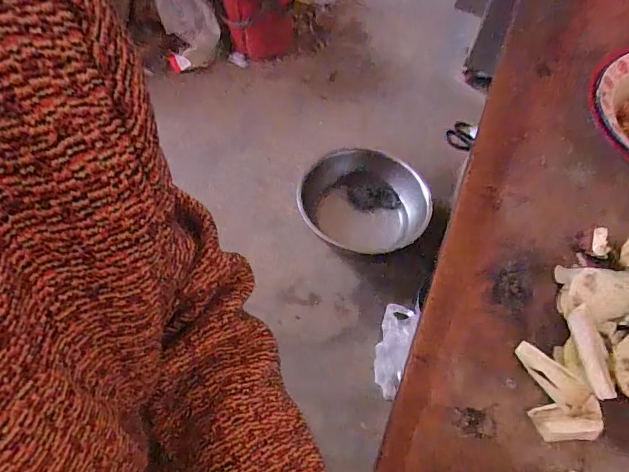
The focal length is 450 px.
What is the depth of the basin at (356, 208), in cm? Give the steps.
Edge pixels: (296, 201), (433, 202)
True span ≈ 35.6 cm
Span in the image = √((433 − 296)² + (202 − 201)²) = 137 px
Distance from the camera = focal length × true span ÷ span in the image = 450 × 35.6 ÷ 137 = 116.9 cm
